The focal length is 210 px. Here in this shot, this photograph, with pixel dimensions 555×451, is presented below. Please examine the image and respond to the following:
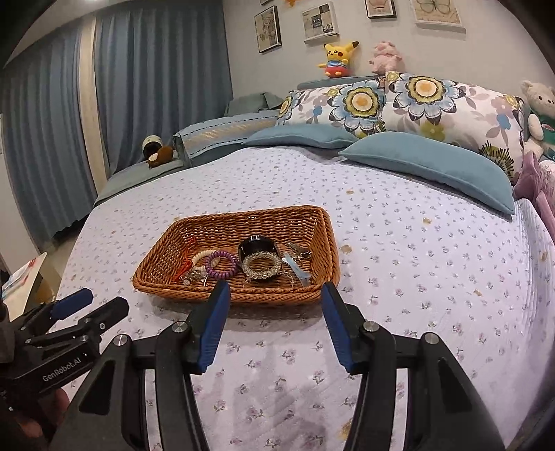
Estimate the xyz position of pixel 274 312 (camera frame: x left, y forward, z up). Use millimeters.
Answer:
(3, 264, -106)

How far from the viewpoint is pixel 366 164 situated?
689 millimetres

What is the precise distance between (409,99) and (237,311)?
932 millimetres

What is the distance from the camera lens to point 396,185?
53.3cm

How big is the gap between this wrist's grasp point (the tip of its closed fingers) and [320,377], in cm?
12.7

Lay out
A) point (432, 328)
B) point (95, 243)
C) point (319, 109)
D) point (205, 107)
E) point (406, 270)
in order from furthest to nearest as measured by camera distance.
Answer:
point (205, 107) → point (319, 109) → point (95, 243) → point (406, 270) → point (432, 328)

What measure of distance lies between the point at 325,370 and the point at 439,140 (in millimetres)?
812

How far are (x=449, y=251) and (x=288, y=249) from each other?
314 mm

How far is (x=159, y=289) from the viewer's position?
23.8 cm

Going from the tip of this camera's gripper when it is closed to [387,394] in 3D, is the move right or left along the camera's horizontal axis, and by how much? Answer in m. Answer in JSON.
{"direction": "right", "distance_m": 0.033}

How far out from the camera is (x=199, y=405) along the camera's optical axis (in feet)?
0.502

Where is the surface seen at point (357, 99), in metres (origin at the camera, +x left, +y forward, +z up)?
(-0.379, 0.809, 0.616)

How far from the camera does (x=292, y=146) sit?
922 millimetres

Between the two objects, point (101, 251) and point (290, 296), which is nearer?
point (290, 296)

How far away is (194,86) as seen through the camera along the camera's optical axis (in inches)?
72.64

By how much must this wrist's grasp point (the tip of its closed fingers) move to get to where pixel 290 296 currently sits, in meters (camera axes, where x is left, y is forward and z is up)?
(-0.013, 0.079, -0.029)

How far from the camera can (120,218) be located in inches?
23.17

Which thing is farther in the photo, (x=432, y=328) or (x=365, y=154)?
(x=365, y=154)

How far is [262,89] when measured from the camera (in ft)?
5.638

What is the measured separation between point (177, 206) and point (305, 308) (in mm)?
511

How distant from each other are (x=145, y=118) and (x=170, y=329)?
2.439 m

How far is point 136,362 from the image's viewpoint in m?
0.061

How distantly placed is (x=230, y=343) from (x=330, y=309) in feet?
0.588

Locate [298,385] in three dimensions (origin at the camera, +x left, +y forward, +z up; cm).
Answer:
(-2.2, 17.2, -15.4)

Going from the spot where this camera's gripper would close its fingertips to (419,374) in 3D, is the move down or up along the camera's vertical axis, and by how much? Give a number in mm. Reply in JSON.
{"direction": "down", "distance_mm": 18}

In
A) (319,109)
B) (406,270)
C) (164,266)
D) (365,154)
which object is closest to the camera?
(406,270)
